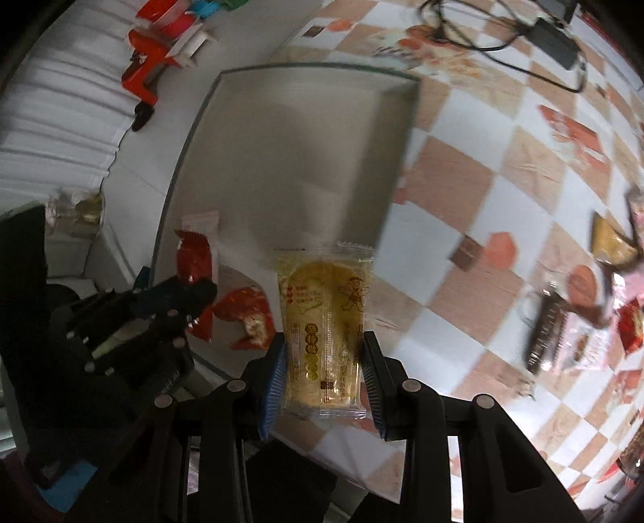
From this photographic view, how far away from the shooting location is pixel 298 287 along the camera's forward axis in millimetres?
109

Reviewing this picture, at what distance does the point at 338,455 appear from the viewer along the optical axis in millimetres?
207

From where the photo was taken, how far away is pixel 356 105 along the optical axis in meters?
0.189

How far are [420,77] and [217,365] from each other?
0.370 metres

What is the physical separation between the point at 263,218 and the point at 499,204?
20.9cm

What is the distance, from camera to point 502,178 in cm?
15.7

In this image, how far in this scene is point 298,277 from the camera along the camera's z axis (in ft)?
0.359

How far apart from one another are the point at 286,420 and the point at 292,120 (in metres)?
0.301

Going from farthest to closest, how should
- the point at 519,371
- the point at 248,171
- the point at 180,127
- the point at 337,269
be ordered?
the point at 180,127
the point at 248,171
the point at 519,371
the point at 337,269

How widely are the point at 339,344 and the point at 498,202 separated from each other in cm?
17.3

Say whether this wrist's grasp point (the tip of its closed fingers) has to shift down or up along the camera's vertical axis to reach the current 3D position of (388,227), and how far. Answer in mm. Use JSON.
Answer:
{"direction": "up", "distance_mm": 75}

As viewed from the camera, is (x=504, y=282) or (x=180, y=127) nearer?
(x=504, y=282)

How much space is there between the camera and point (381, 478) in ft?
0.632

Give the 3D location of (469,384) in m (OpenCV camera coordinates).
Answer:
(0.128, 0.096, 0.173)

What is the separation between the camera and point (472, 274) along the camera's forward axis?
0.171 meters

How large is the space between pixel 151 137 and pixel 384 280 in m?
1.747

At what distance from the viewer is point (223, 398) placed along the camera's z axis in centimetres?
6.6

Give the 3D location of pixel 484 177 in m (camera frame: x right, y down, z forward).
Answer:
(0.135, -0.082, 0.163)

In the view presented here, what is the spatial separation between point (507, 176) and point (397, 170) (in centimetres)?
10.1

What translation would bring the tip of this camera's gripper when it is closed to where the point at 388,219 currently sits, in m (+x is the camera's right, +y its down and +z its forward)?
(0.051, -0.081, 0.060)

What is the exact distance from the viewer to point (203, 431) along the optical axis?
0.051m

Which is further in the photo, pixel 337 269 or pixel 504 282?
pixel 504 282

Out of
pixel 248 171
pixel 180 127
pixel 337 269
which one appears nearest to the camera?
pixel 337 269

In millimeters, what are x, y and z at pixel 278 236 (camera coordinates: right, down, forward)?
(-39, -34, 215)

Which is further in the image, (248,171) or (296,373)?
(248,171)

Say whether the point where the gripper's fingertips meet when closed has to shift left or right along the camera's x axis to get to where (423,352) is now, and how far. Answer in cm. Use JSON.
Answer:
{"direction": "right", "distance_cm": 8.1}

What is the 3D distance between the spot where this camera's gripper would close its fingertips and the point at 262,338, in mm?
110
